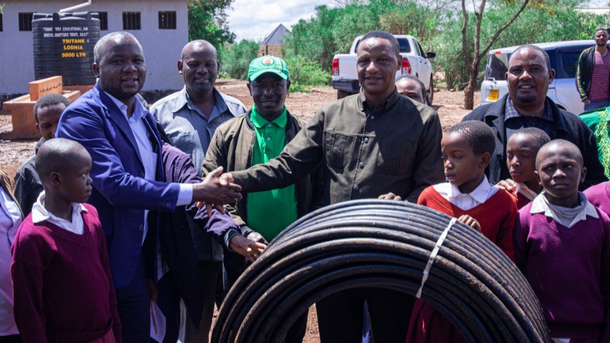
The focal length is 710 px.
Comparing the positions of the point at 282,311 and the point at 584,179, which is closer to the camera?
the point at 282,311

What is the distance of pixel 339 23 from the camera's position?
35.0 meters

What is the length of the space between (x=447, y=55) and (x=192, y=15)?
12875 mm

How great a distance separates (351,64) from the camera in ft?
58.8

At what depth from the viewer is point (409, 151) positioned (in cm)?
348

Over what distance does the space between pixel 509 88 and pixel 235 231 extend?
1735 mm

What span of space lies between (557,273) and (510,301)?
0.64 m

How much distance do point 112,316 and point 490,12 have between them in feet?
96.7

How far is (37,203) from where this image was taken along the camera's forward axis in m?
2.98

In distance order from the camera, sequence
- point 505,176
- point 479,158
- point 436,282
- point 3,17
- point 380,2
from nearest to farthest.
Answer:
point 436,282
point 479,158
point 505,176
point 3,17
point 380,2

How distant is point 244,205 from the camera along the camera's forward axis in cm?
407

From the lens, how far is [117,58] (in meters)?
3.53

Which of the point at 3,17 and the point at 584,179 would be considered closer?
the point at 584,179

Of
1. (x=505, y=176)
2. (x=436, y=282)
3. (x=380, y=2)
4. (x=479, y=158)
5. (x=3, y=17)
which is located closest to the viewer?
(x=436, y=282)

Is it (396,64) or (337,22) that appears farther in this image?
(337,22)

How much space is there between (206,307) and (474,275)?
6.66 feet

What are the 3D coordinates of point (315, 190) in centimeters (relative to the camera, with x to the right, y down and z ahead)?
(6, 11, 408)

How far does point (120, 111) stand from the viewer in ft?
11.6

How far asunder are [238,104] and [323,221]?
2.04 m

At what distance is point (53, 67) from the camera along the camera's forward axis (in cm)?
1698

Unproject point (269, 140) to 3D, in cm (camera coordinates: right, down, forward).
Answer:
(-21, -18, 412)

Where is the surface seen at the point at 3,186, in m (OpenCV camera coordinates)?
(-1.40, 0.07, 3.20)

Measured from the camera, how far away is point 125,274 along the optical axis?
338cm
